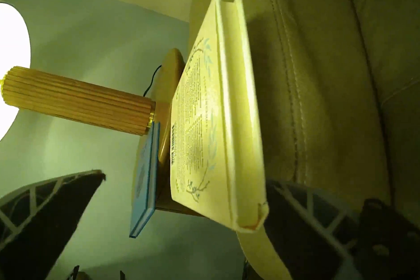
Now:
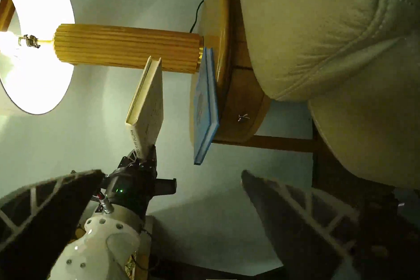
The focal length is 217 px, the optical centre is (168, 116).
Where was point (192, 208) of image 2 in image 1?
[126, 266]
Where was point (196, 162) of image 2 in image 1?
[131, 235]
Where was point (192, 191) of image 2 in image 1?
[127, 249]
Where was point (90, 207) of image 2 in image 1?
hidden
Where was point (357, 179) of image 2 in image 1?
hidden
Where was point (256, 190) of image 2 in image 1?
on the gripper
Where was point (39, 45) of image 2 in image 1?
out of view
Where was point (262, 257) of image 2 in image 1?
out of view
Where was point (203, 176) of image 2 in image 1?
[140, 233]
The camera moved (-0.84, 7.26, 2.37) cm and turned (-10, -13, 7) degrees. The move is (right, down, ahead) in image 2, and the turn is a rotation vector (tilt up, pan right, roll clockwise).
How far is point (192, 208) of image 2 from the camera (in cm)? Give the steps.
Same point in image 1: (126, 266)
Lens distortion: too large to triangulate
Estimated depth: about 90.1 cm
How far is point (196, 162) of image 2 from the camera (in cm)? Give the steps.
Same point in image 1: (131, 235)
Lens distortion: too large to triangulate
Estimated depth: about 46.0 cm
